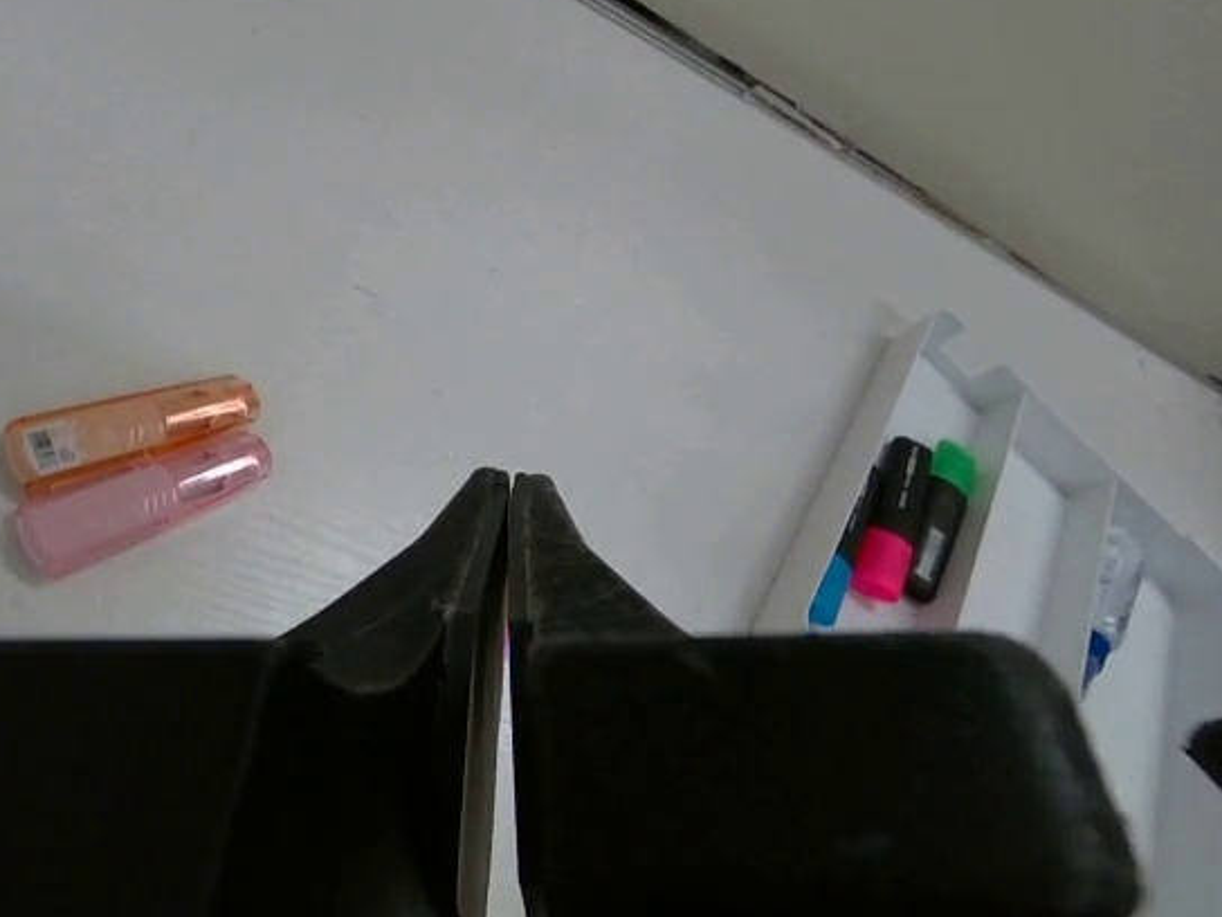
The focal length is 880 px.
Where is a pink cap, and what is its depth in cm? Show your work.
Pixel: (881, 565)
Edge pixels: (871, 597), (892, 533)
Apparent size = sqrt((892 - 871)^2 + (597 - 533)^2) = 67 px
Actual size ≈ 3.6 cm
Distance from the camera = focal length * actual size / apparent size = 880 * 3.6 / 67 = 47.3 cm
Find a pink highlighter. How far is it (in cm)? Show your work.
Pixel: (77, 527)
Edge pixels: (134, 463), (157, 534)
Apparent size = sqrt((157 - 134)^2 + (534 - 463)^2) = 75 px
Actual size ≈ 2.6 cm
Distance from the camera = focal length * actual size / apparent size = 880 * 2.6 / 75 = 30.5 cm
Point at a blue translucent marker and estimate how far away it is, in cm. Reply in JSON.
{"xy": [832, 592], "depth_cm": 41.4}
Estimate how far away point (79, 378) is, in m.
0.315
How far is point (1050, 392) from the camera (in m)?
0.615
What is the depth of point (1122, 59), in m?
0.556
